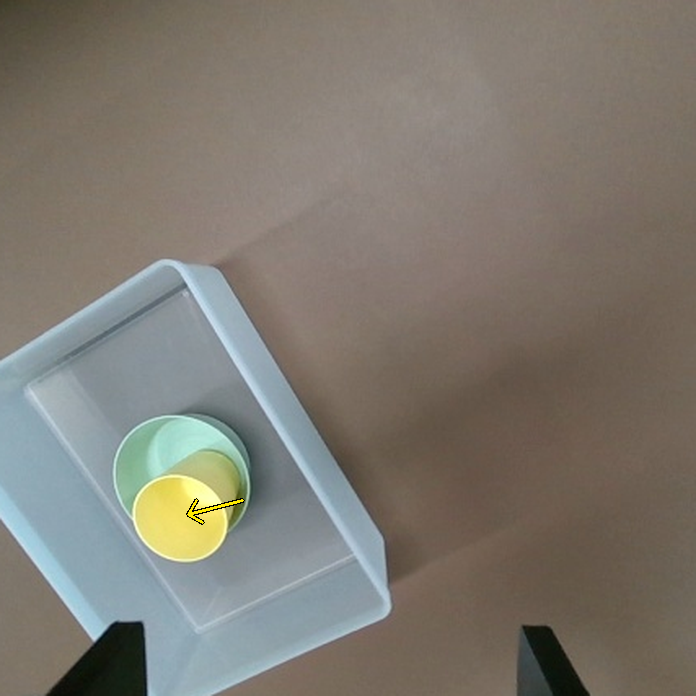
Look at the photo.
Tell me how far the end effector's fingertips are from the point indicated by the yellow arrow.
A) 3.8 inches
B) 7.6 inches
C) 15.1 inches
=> C
